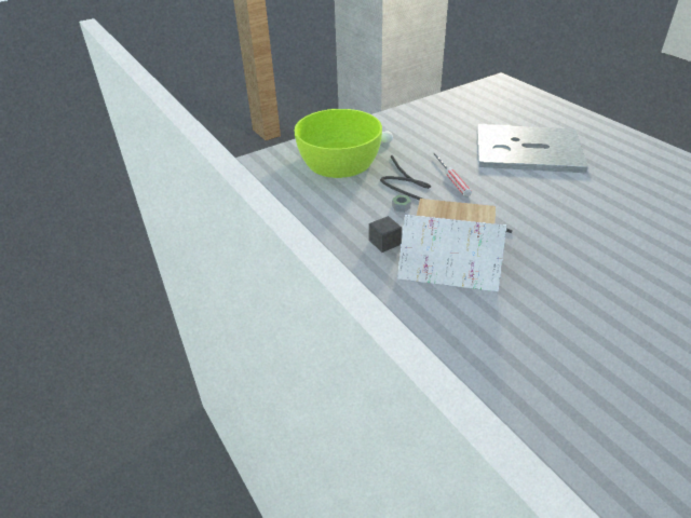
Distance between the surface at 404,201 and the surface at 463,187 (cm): 9.8
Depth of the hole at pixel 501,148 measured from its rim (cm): 0.5
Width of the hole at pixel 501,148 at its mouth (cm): 3.3
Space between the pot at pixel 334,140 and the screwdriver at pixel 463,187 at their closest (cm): 9.6
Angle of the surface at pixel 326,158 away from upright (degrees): 7
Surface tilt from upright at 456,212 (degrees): 90
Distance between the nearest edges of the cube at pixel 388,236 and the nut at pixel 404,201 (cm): 5.8
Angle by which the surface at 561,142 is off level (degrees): 0
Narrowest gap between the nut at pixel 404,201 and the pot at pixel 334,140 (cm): 9.3
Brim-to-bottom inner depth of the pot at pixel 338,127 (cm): 5.7
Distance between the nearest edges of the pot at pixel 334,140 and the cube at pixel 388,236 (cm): 15.2
